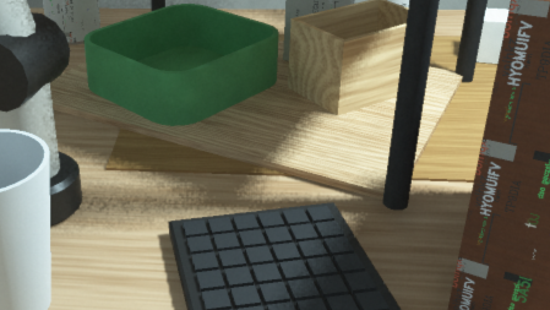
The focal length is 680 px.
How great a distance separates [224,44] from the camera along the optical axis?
78.7 centimetres

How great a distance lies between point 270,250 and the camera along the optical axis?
48.8 cm

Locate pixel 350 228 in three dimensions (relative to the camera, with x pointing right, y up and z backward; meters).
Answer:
(0.056, -0.055, -0.539)

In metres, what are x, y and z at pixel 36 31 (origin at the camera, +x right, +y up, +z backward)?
(-0.170, 0.088, -0.466)

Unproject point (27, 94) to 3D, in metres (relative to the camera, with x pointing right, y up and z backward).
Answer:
(-0.170, 0.041, -0.452)

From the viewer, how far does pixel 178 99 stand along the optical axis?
634mm

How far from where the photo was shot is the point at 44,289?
1.406 ft

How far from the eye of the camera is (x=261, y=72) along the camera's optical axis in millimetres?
708

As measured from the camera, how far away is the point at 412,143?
53.0 cm

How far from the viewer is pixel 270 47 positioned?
703mm

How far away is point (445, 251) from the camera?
1.711 feet

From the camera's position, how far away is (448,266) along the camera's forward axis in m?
0.507
